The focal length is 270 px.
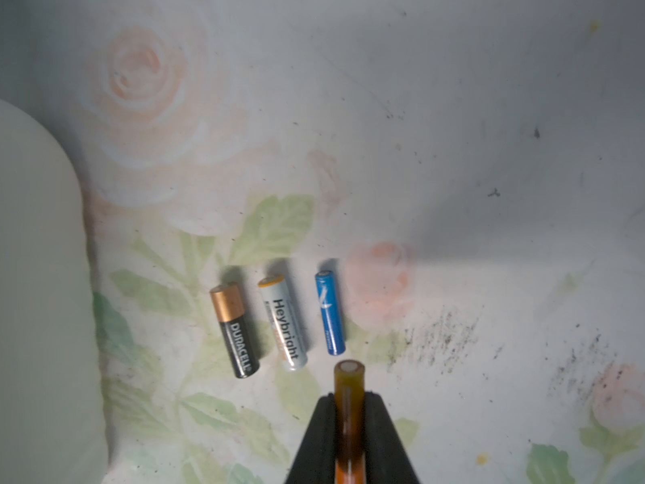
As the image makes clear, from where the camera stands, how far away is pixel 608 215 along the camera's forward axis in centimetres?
13.0

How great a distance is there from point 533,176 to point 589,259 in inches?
2.12

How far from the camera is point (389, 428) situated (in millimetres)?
73

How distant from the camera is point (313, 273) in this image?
149 mm

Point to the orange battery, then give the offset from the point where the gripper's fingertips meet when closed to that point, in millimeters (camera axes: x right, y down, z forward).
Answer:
(349, 376), offset (1, -13, -9)

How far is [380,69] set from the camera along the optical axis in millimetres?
128

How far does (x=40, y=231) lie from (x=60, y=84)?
7.0 cm

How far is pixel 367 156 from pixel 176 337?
143 mm

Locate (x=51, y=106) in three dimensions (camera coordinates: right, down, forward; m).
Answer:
(-0.132, -0.062, 0.144)

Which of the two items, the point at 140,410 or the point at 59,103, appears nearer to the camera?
the point at 59,103

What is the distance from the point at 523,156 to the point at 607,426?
164 mm

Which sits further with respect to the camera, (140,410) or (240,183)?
(140,410)

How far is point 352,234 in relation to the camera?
0.469 ft

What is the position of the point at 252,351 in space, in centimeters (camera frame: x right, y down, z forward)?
(-3.7, 5.6, 15.0)

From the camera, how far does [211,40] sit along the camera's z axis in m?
0.133

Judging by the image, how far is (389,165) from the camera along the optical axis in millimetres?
135

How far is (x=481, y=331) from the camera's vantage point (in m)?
0.147

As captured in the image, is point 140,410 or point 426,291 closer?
point 426,291

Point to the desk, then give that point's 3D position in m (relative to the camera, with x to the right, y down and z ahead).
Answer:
[496,189], at (0.089, -0.025, 0.133)
